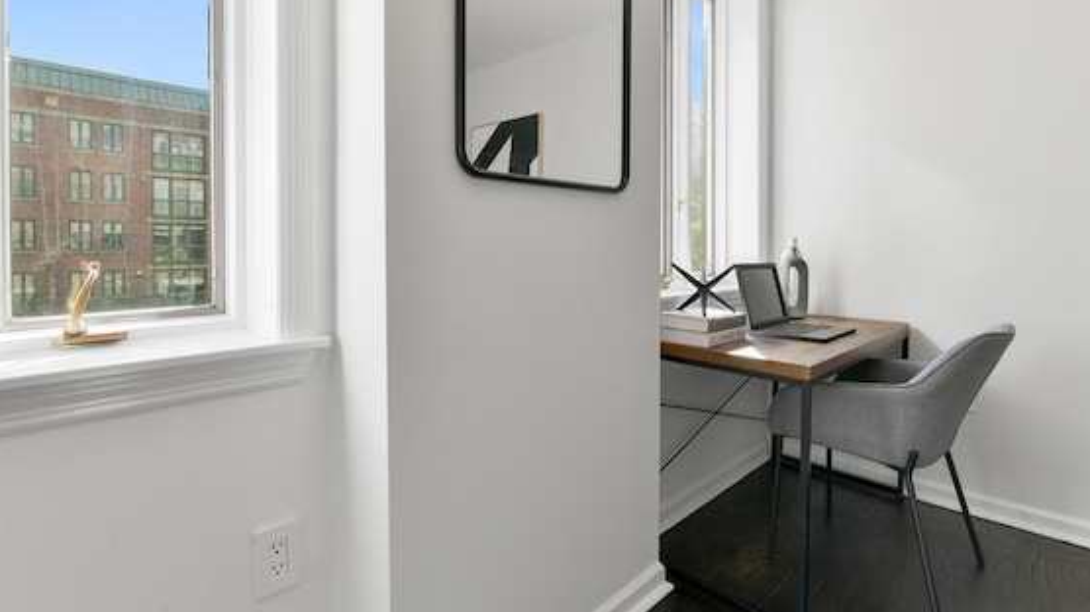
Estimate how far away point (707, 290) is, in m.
2.029
